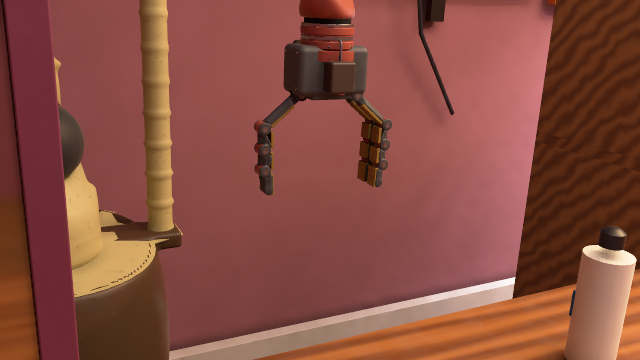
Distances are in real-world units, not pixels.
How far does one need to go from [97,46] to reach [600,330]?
58.84 inches

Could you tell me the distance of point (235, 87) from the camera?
196.5cm

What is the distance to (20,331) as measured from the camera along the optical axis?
1.948 ft

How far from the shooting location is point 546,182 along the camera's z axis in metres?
1.433

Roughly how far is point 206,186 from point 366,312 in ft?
2.794

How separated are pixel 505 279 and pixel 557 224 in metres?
1.414

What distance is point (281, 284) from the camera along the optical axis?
88.72 inches

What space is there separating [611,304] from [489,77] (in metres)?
1.738

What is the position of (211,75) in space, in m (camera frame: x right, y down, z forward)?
(-0.341, -0.329, 1.919)

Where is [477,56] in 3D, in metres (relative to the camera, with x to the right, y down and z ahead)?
(0.610, -0.478, 2.364)

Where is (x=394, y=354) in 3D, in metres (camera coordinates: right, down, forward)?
(0.105, 0.247, 0.864)

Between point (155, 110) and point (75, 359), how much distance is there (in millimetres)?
513

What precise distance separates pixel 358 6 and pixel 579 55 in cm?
93.2

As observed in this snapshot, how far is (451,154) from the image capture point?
8.013 ft

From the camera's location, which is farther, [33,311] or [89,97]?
[89,97]

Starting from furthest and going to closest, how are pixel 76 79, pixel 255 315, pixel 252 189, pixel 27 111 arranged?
pixel 255 315
pixel 252 189
pixel 76 79
pixel 27 111

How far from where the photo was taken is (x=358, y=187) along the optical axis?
2.286 metres

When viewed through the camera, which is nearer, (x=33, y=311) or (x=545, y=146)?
(x=33, y=311)

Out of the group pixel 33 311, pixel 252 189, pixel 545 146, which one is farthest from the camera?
pixel 252 189

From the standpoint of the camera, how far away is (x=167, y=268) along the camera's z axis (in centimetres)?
203.4

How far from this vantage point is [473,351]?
88.0 centimetres

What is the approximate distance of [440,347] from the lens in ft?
2.908

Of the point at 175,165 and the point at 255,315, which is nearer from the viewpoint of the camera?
the point at 175,165
